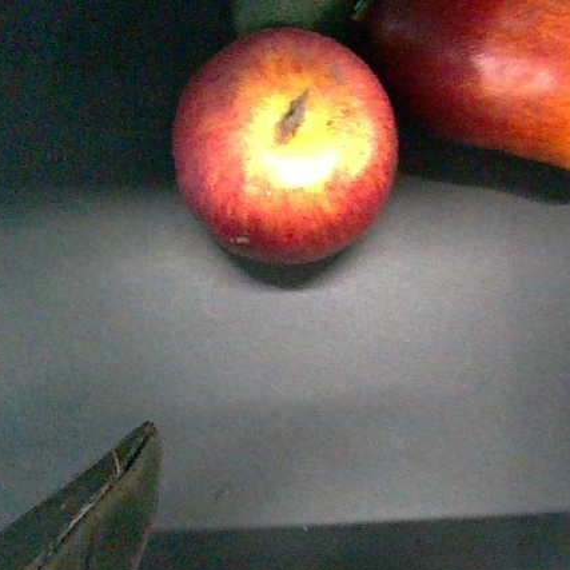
As viewed by the camera, the elongated red-orange fruit @ 514,79 sits, relative to the gripper fingers, on the right.
The correct sideways move for the gripper to line up with the apple @ 285,144 is to the left.
